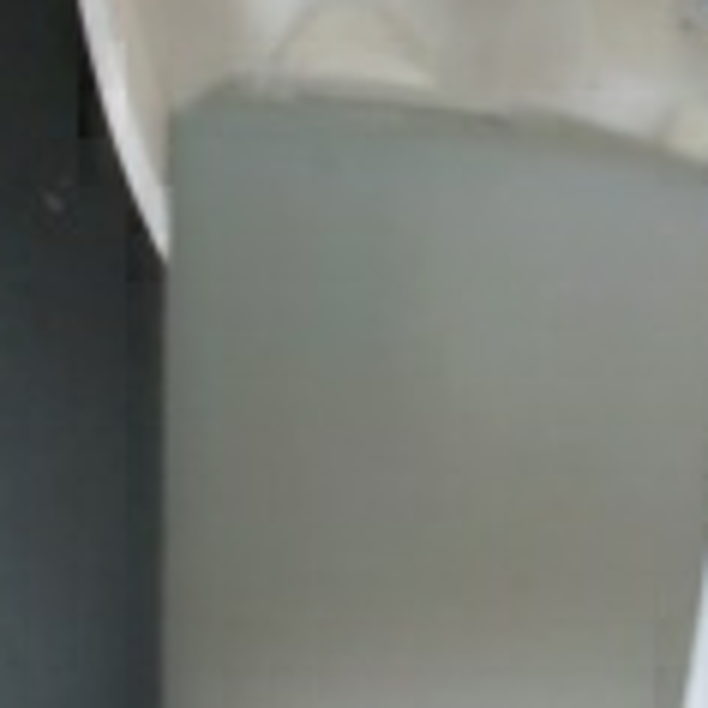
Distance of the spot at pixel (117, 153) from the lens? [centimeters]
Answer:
15.8 centimeters
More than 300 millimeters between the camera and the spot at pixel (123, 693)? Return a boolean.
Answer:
False
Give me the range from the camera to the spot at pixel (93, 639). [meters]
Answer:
0.176 meters
